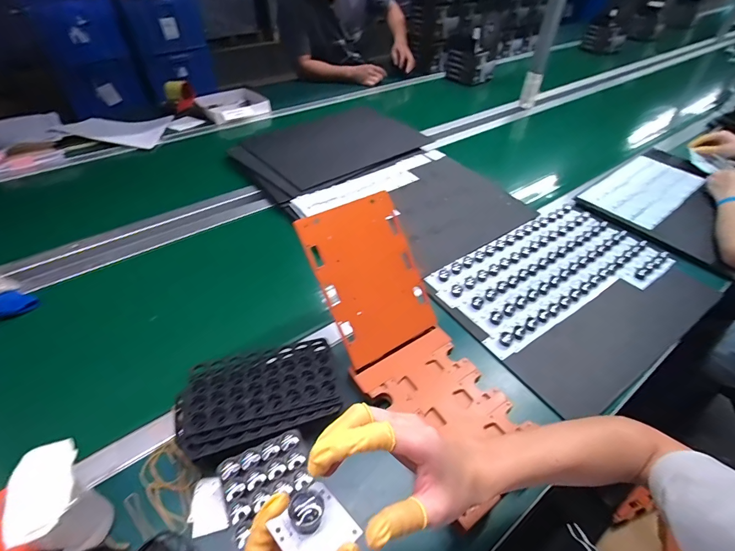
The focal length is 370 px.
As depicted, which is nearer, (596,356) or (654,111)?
(596,356)

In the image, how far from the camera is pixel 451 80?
1.562m

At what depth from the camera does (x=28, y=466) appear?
372mm

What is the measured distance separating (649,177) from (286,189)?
0.943m

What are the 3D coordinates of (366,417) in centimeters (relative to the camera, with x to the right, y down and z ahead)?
(-0.1, 10.5, 27.3)

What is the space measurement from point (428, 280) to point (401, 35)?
4.121 ft

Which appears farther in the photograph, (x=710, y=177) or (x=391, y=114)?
(x=391, y=114)

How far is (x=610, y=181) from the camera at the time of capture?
988 mm

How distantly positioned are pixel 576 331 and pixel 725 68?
3.843 ft

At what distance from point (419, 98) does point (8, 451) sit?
173.9 centimetres

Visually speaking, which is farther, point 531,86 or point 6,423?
point 531,86

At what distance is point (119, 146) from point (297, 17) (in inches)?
34.69

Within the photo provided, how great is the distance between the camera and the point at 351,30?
1.587m

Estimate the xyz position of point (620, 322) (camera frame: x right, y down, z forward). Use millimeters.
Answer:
(443, 82, 646)

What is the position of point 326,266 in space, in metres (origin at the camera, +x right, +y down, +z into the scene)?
(-0.059, -0.012, 0.530)

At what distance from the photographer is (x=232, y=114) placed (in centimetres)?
118.9

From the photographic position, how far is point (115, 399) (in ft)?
1.967

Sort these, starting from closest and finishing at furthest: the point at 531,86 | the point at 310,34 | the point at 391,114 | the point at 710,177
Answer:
the point at 710,177 < the point at 531,86 < the point at 310,34 < the point at 391,114

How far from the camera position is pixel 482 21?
141.4 cm

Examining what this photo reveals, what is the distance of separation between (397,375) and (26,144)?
1.170m

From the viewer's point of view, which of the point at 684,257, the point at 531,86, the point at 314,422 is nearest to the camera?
the point at 314,422

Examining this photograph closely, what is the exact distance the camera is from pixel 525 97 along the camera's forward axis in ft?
4.358

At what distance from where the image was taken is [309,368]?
20.32 inches
